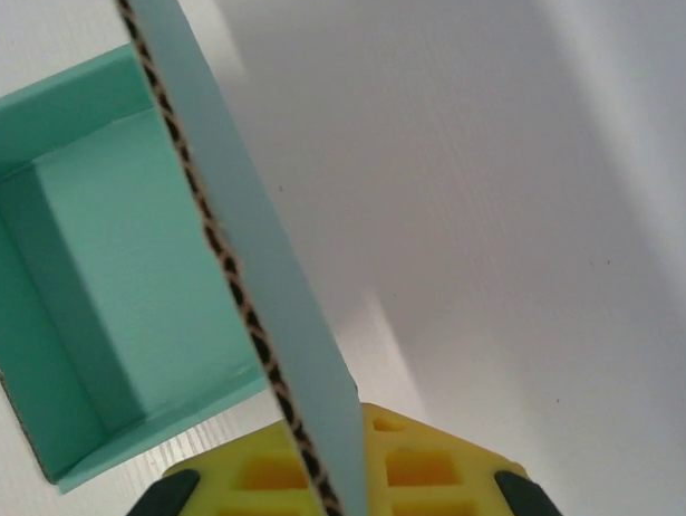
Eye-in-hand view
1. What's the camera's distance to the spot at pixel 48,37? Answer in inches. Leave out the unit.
8.6
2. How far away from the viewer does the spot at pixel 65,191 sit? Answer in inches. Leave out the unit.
8.2
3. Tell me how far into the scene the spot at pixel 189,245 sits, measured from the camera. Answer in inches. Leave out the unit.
8.1
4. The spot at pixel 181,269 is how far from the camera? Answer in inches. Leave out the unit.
8.1
